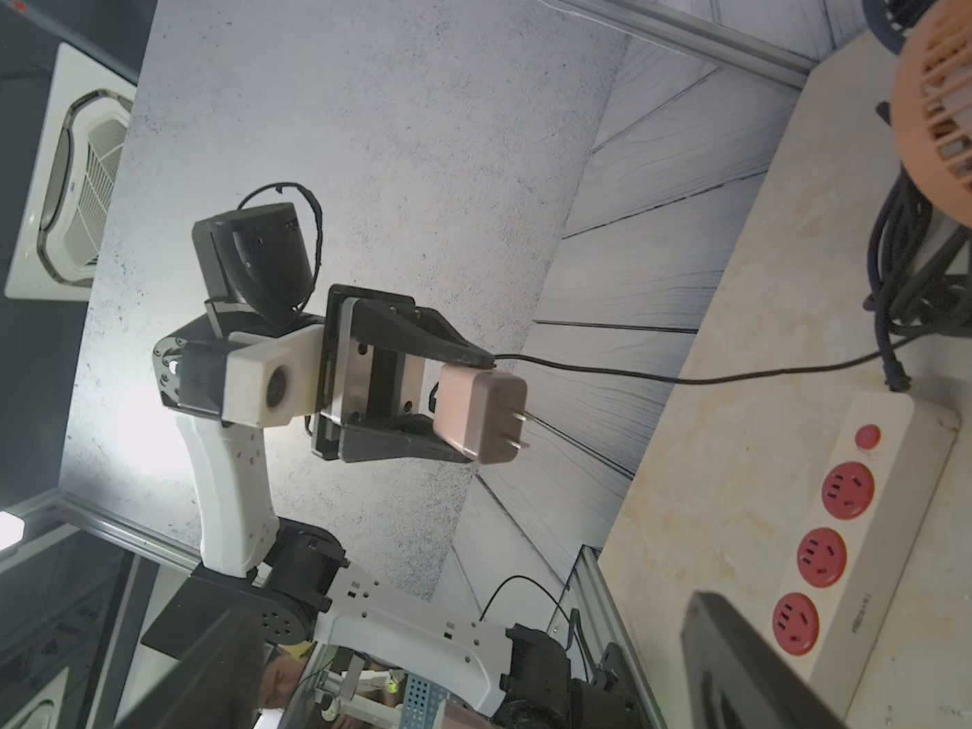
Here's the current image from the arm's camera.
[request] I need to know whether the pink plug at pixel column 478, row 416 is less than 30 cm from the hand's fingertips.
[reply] yes
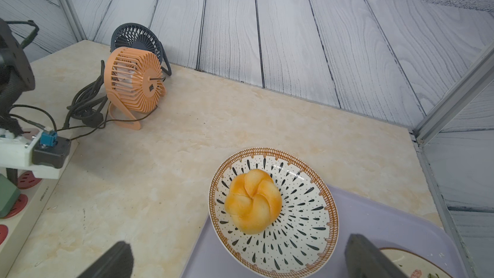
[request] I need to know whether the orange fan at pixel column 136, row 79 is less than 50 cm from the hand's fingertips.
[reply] yes
